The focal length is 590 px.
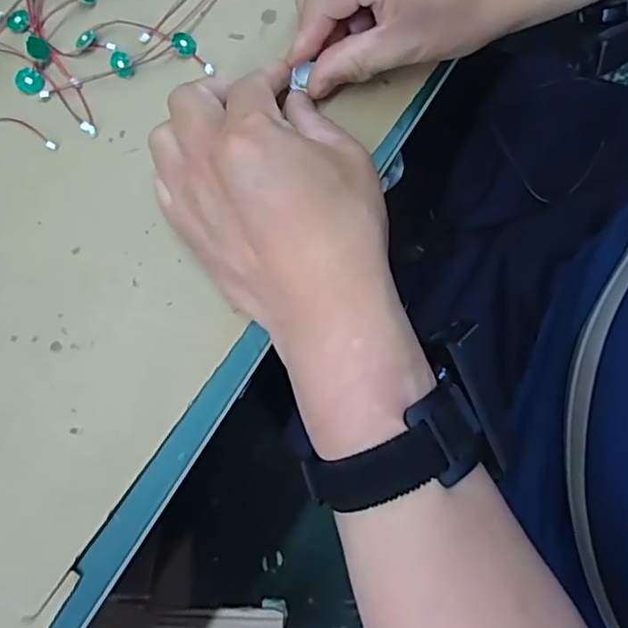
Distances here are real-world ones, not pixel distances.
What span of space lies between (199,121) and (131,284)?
0.097 m

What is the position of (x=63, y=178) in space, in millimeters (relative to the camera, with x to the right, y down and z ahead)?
(-140, -76, 319)

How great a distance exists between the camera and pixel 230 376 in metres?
0.315

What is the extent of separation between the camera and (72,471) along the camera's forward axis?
0.308 meters

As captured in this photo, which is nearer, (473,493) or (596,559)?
(473,493)

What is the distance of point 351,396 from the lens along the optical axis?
25.8 centimetres

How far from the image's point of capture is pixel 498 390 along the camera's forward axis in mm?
436

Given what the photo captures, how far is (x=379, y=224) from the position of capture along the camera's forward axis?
27.3 cm

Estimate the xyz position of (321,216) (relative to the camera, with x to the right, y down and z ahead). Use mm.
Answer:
(3, -45, 264)

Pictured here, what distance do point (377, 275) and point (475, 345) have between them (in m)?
0.204

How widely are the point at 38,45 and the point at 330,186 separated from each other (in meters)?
0.193

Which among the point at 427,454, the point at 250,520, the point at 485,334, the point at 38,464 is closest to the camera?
the point at 427,454

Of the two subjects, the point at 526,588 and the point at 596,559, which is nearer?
the point at 526,588

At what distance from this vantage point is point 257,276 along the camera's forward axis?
284mm

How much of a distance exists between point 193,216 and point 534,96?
32.3cm

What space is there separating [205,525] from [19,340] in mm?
789

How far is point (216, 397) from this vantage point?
0.314m

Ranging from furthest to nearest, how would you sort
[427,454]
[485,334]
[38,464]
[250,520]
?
[250,520] > [485,334] > [38,464] > [427,454]

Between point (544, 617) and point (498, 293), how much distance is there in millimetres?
242

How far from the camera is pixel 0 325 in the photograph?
0.314 m

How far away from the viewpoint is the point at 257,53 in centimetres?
32.8

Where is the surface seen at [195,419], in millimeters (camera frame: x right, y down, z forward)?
(-61, 51, 313)

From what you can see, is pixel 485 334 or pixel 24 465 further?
pixel 485 334
